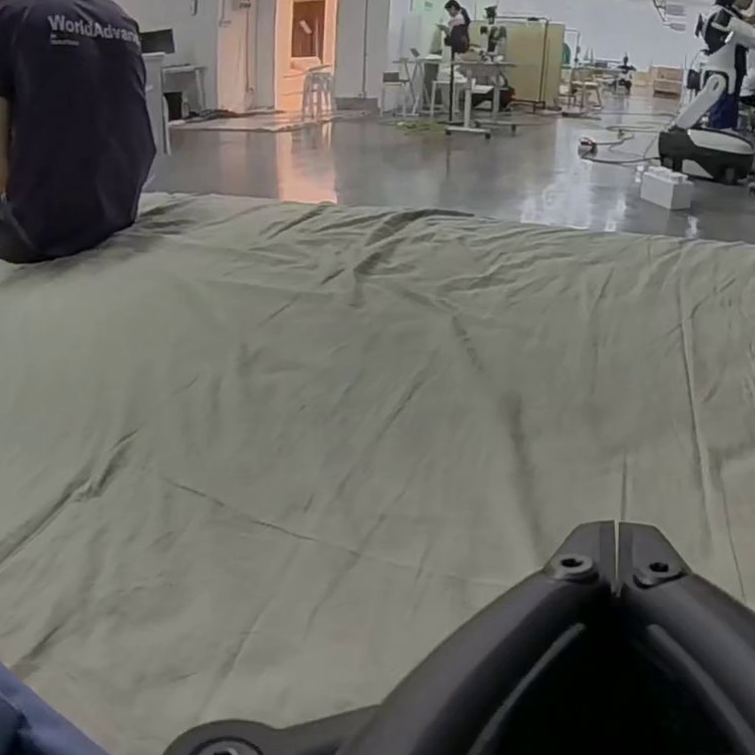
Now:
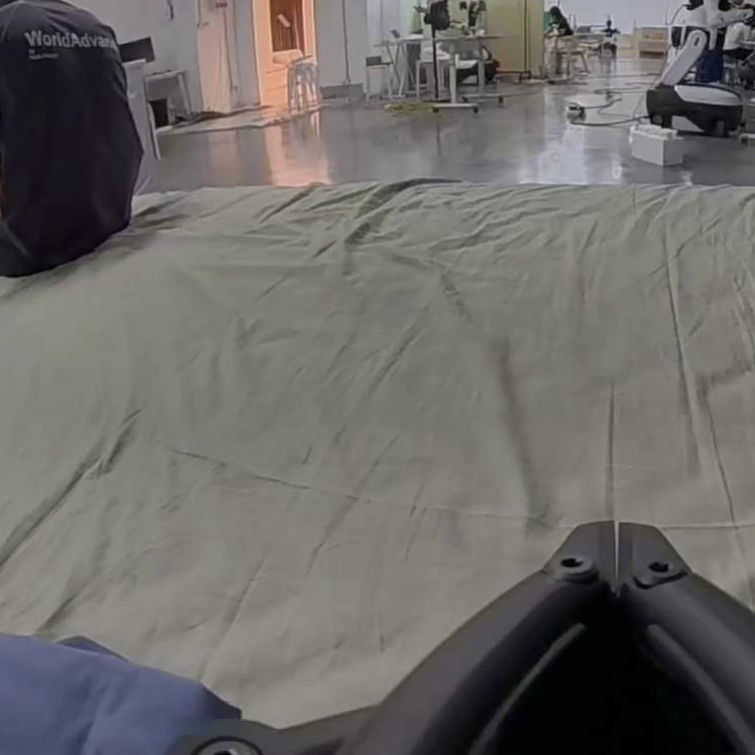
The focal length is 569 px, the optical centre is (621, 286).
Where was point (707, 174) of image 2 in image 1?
[714, 224]
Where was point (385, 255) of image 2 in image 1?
[395, 289]
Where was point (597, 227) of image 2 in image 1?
[611, 278]
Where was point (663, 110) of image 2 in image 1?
[674, 153]
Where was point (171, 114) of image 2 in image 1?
[185, 108]
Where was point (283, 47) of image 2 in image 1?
[302, 54]
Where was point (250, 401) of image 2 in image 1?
[250, 436]
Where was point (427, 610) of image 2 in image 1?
hidden
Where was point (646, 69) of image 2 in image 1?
[659, 109]
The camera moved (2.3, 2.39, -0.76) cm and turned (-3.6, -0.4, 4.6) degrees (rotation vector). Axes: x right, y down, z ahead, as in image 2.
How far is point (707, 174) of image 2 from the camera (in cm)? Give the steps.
Same point in image 1: (714, 224)
Lens distortion: small
Corrected for the turn = (714, 224) rotated by (3.6, 0.4, -4.6) degrees = (712, 180)
Parallax in y = 180 - 174 = 6 px, too small to triangulate
Estimated depth ≈ 305.5 cm
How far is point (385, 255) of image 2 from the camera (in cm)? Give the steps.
Same point in image 1: (395, 289)
Lens distortion: too large to triangulate
Estimated depth ≈ 69.1 cm
